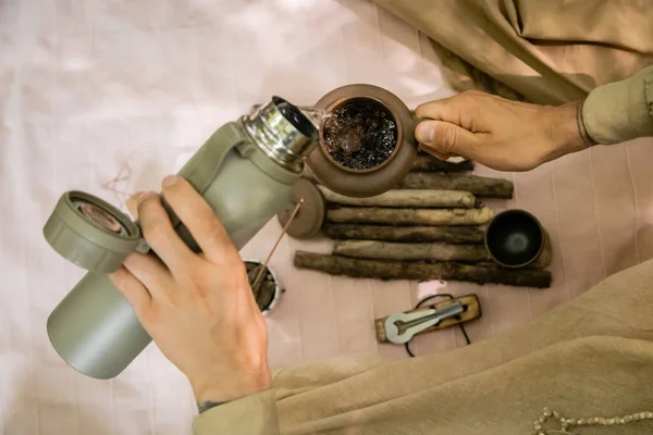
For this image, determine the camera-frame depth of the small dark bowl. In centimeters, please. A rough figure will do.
About 97 centimeters
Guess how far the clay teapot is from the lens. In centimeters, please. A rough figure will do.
About 83 centimeters
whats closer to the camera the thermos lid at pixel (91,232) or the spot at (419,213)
The thermos lid at pixel (91,232)
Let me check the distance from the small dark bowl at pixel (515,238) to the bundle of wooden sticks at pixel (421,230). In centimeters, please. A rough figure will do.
About 10 centimeters
